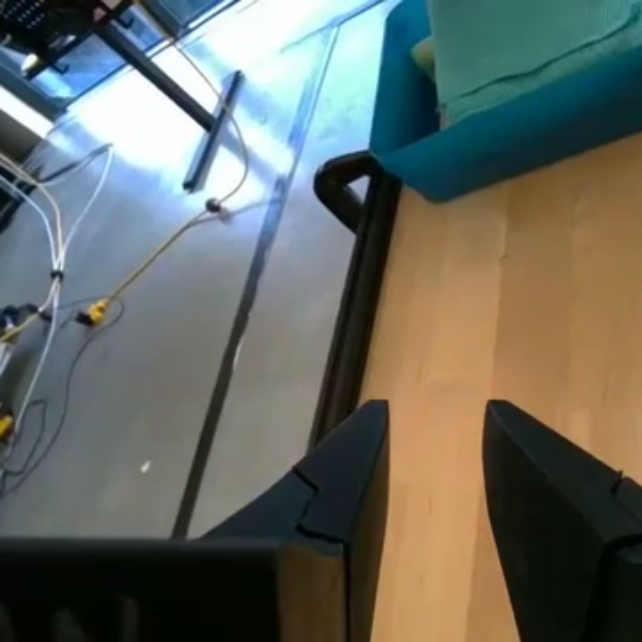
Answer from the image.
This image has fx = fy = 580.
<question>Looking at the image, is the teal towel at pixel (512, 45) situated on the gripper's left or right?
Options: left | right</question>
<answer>right</answer>
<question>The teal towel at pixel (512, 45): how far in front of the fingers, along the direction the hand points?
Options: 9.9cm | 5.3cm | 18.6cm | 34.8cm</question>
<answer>34.8cm</answer>
